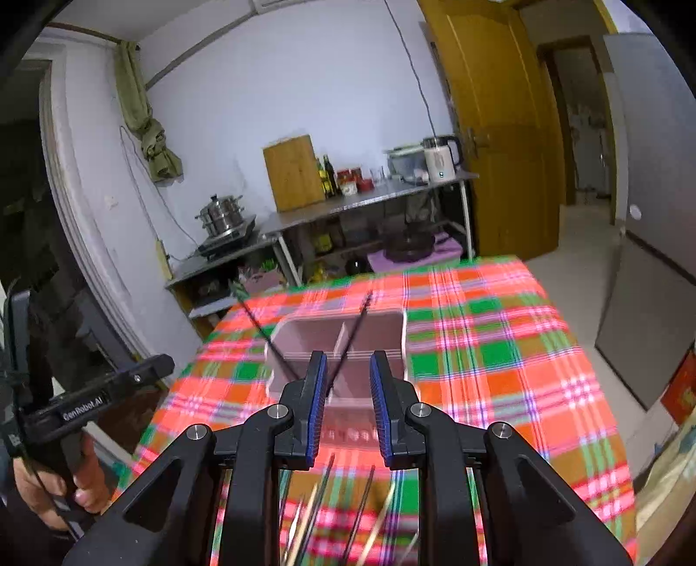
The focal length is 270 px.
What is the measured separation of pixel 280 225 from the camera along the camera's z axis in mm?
1321

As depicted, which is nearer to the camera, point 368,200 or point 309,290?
point 309,290

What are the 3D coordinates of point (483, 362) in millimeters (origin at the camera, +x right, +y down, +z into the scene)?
(190, 98, 329)

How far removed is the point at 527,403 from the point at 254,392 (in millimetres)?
405

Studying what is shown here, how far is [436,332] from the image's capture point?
0.404 meters

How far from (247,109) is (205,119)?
0.972 ft

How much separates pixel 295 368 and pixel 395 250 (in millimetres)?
1301

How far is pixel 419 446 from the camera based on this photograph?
6.4cm

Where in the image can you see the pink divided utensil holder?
(374,331)

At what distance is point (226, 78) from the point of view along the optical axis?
1.187m

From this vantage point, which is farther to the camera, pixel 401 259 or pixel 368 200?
pixel 401 259

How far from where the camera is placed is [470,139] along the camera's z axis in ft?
3.975

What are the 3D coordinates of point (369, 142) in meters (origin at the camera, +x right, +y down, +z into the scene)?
(0.152, -0.954, 1.511)

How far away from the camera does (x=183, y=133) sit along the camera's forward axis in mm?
1311

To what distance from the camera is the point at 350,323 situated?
29.8cm

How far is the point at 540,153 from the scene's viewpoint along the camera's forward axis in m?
1.270

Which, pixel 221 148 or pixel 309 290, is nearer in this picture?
pixel 309 290

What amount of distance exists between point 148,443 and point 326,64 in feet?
6.417
